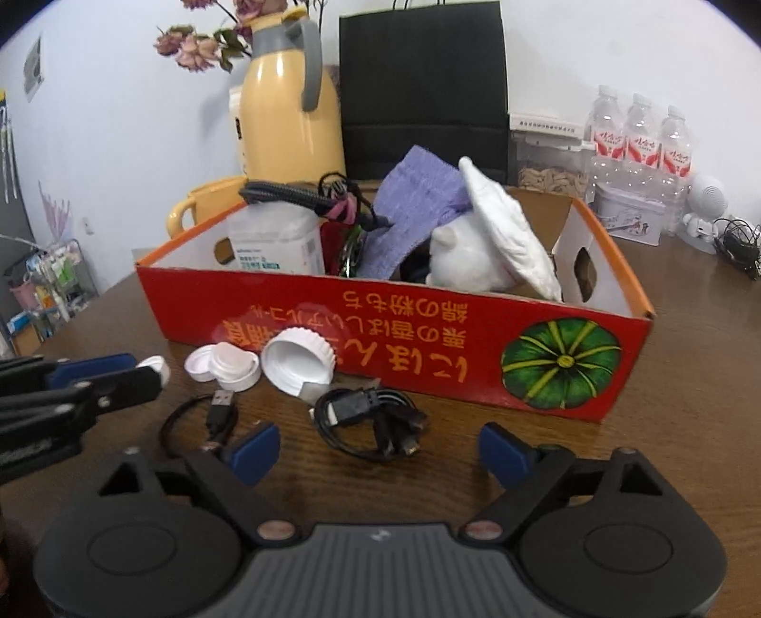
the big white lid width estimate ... 4cm
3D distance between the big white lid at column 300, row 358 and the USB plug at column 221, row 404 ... 6cm
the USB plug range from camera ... 19cm
